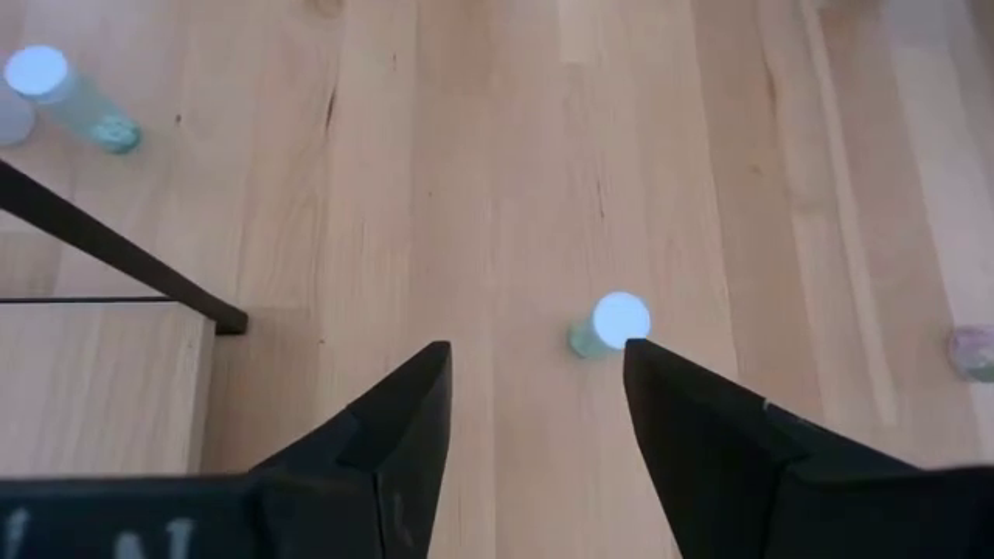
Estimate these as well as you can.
forward distance from the jaw tips along the gripper's pointing direction to the white-capped bottle near (617, 320)	11.1 cm.
L/R of the white-capped bottle near (617, 320) w.r.t. gripper	Right.
